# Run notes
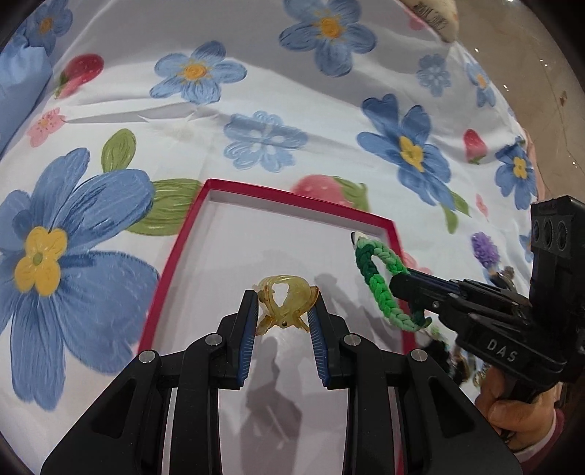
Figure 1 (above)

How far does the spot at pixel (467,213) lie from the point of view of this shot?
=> Approximately 15.1 in.
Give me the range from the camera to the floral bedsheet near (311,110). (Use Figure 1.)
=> Approximately 12.6 in.
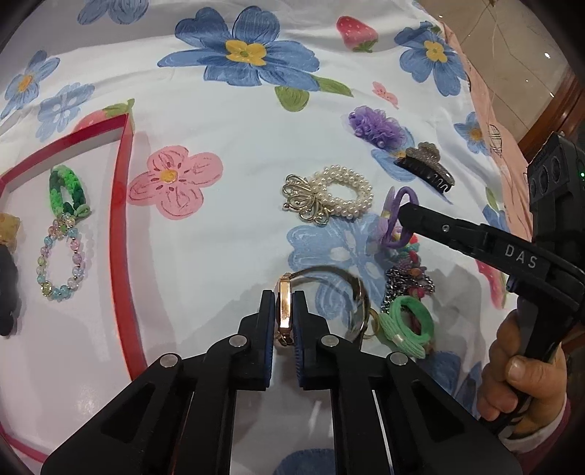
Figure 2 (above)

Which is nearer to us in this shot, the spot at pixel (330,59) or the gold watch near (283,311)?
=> The gold watch near (283,311).
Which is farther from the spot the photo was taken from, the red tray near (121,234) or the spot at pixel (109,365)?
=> The red tray near (121,234).
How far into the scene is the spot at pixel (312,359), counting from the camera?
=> Approximately 2.8 in.
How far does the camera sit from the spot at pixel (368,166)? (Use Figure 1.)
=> Approximately 12.2 in.
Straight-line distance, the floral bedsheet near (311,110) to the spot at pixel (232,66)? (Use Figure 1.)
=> Approximately 5.8 in.
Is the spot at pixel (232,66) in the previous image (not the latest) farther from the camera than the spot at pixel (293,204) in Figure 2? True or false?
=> True.
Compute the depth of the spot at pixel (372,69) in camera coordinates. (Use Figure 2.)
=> Approximately 15.4 in.
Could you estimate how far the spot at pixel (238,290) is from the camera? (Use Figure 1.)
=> Approximately 7.2 in.
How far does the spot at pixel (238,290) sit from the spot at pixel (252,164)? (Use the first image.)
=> Approximately 6.4 in.
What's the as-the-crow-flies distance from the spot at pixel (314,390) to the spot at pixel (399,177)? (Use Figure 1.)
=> Approximately 13.0 in.
